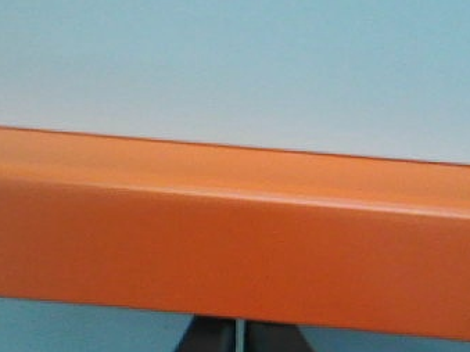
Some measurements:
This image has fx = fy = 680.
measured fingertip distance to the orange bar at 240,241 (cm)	2.9
